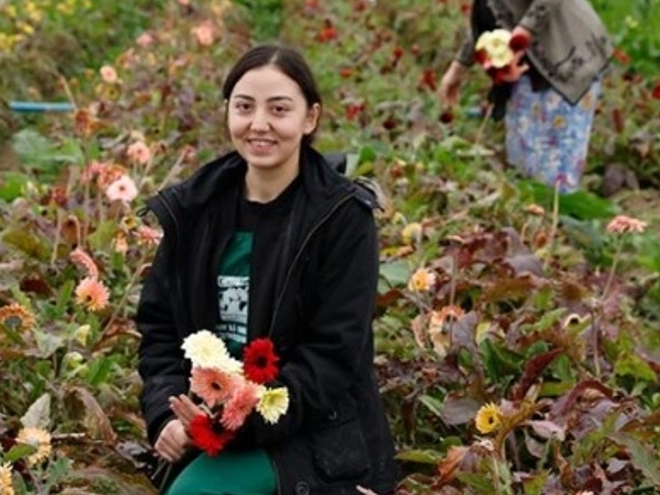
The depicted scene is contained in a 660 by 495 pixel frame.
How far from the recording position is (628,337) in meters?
4.90

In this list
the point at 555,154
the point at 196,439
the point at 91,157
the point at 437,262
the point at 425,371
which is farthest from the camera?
the point at 555,154

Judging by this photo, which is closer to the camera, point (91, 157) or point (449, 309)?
point (449, 309)

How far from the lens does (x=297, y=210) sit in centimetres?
392

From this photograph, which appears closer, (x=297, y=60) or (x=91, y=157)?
(x=297, y=60)

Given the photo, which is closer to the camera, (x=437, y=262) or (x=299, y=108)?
(x=299, y=108)

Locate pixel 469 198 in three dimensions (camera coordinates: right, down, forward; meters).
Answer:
(0.50, -0.17, 7.02)

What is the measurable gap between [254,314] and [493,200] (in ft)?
9.60

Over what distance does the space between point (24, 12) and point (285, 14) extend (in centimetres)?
283

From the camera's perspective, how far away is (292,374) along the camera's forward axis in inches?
150

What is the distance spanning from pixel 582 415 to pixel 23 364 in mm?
1257

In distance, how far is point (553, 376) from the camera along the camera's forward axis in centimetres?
453

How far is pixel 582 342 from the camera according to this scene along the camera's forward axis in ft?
15.0

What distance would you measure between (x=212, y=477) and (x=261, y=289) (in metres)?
0.39

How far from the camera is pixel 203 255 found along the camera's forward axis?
395 centimetres

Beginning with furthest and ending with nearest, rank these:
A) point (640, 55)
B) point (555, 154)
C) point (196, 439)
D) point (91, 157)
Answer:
point (640, 55), point (555, 154), point (91, 157), point (196, 439)

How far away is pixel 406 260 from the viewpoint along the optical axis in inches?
222

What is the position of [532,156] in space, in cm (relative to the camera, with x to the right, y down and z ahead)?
(87, -39, 839)

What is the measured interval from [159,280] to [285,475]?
50cm

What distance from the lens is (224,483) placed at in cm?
382

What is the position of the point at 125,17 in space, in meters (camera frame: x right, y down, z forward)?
(-1.72, -1.93, 16.40)

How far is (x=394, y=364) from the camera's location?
4708mm

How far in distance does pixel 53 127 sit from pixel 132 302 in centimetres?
437
